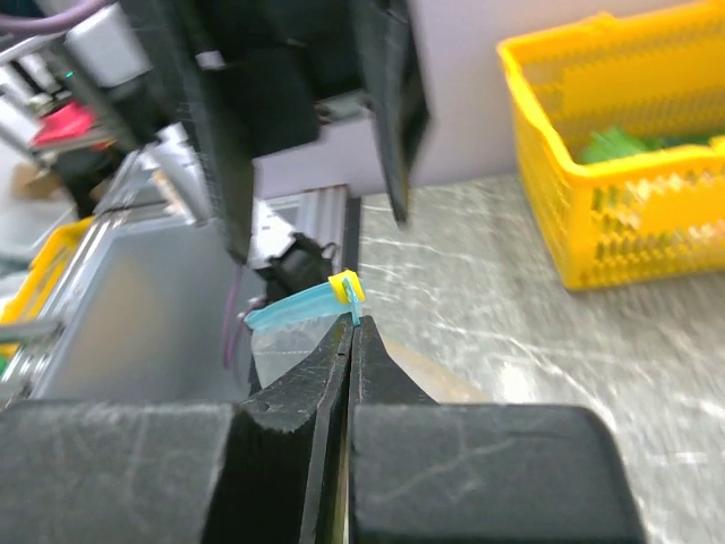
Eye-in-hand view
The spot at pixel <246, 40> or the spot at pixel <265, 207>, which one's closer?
The spot at pixel <246, 40>.
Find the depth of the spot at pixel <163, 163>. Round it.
31 inches.
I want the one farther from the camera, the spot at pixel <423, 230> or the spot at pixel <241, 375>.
The spot at pixel <423, 230>.
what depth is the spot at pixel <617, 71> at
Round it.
26 inches.
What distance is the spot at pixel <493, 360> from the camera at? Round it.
23 inches.
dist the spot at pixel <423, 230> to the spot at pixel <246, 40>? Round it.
23 inches.
